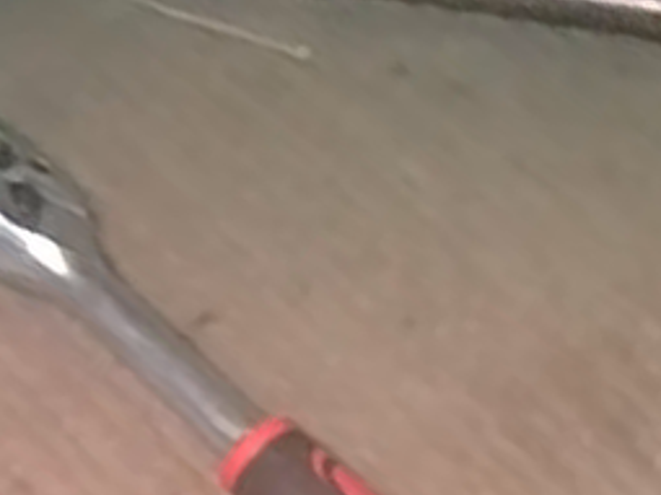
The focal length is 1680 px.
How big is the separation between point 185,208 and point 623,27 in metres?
0.140

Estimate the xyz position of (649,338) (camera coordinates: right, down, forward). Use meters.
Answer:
(0.087, 0.025, 0.453)

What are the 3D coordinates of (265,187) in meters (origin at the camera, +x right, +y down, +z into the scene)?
(-0.018, -0.017, 0.495)

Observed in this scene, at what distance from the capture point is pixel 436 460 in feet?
1.446

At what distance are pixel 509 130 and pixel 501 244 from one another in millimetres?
38

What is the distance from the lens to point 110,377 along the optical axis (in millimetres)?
463

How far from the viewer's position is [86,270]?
44.9 cm

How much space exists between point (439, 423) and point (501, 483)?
2.4 centimetres

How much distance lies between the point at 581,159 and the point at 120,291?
5.31 inches

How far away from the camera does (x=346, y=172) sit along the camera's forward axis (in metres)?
0.493

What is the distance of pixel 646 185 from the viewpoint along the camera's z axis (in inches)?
18.76

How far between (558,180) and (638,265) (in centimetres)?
3.5

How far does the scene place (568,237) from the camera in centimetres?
47.0

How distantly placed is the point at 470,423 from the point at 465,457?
0.034 ft

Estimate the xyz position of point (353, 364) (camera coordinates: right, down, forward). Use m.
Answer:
(0.006, 0.032, 0.457)

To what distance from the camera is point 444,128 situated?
19.39 inches

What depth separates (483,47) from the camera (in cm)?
50.7

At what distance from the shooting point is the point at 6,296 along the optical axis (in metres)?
0.474
